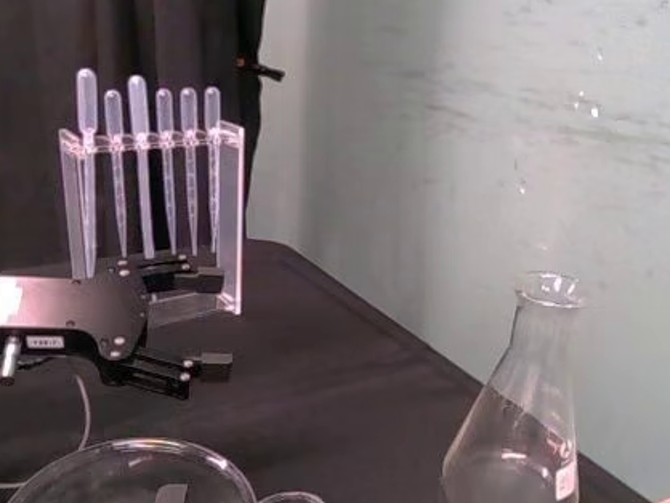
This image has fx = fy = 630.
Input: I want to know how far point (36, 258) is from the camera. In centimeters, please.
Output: About 119 centimeters.
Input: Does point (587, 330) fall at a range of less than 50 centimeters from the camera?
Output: nope
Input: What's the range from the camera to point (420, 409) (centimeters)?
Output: Point (420, 409) sits about 51 centimeters away.
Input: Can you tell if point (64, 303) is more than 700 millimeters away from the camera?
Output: nope
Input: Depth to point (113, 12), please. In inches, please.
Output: Approximately 38 inches.
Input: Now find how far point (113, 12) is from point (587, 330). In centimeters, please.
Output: Roughly 82 centimeters.
